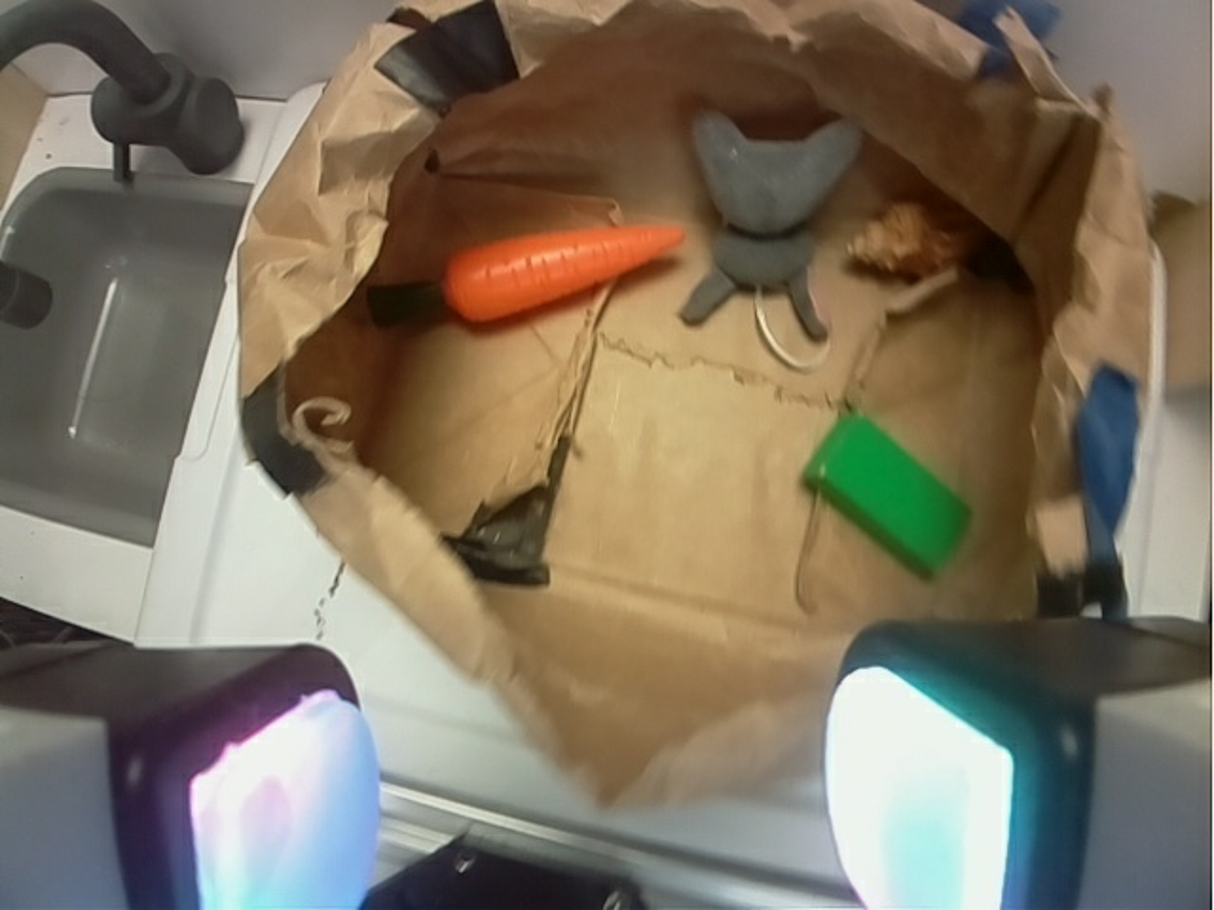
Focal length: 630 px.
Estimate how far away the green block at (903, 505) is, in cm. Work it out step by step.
Real span: about 6.5 cm
Edges: (823, 440), (956, 547)
Span in the image = sqrt((956 - 823)^2 + (547 - 440)^2) = 171 px
Distance = focal length * real span / span in the image = 630 * 6.5 / 171 = 23.9 cm
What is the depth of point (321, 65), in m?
0.289
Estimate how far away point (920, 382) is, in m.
0.250
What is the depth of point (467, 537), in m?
0.246
